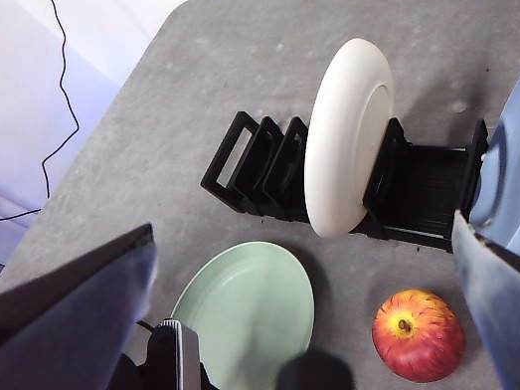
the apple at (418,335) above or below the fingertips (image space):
below
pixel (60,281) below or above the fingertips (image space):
below
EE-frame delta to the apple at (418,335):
right 89 mm, down 198 mm, forward 167 mm
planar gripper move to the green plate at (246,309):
left 72 mm, down 295 mm
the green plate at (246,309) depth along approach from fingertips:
309 mm
